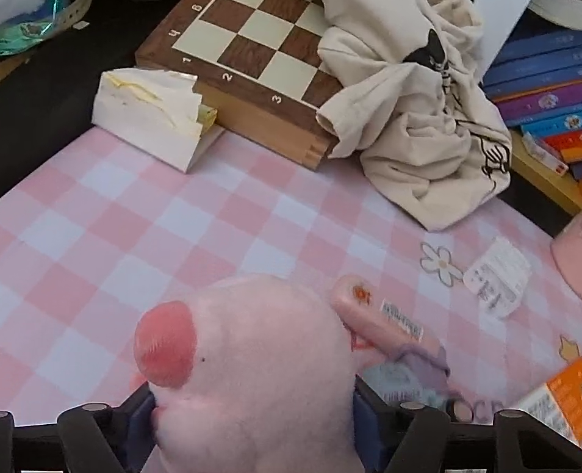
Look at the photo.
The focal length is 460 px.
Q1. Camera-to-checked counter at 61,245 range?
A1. 204 mm.

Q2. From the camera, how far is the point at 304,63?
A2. 294 mm.

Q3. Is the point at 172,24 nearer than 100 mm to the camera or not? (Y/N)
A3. N.

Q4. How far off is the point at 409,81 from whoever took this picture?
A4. 284 mm.

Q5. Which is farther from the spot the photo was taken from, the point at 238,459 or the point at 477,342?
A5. The point at 477,342.

